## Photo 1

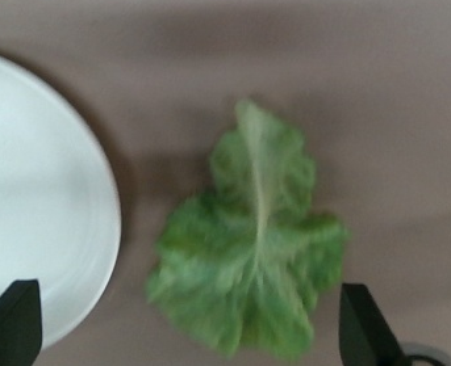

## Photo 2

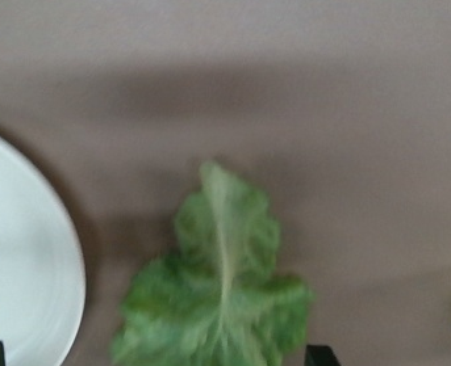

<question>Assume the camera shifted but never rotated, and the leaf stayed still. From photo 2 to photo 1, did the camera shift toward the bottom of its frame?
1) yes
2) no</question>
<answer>1</answer>
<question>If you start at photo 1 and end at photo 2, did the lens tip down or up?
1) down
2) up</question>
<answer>2</answer>
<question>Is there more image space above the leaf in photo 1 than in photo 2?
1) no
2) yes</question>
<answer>1</answer>
